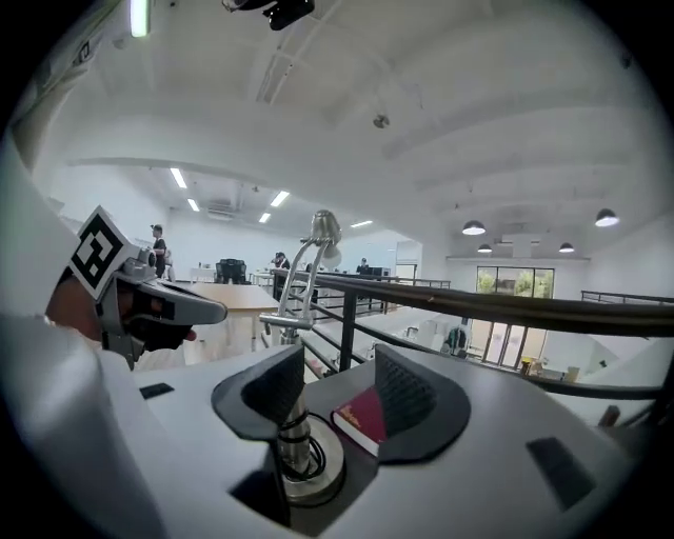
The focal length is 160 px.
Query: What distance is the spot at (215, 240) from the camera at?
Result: 210.6 in
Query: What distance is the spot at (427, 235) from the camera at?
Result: 191.1 in
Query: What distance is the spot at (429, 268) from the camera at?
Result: 214.5 in
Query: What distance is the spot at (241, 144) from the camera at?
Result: 63.9 in
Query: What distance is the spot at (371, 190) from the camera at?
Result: 124.2 in
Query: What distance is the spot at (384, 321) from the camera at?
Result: 142.4 in
